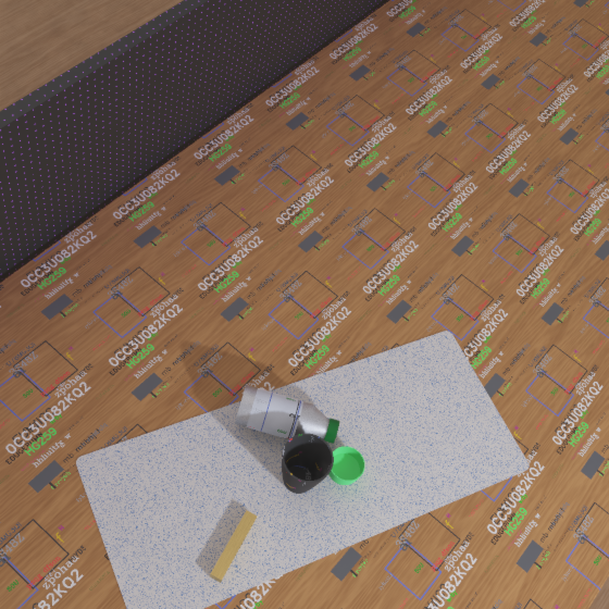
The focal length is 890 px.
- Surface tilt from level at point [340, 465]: 0 deg
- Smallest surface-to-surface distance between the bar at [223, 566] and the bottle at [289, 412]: 10 cm
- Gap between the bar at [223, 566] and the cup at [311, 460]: 5 cm
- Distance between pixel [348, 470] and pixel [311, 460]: 5 cm
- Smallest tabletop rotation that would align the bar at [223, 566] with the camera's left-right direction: 63 deg
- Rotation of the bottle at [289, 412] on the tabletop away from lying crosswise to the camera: 13 deg
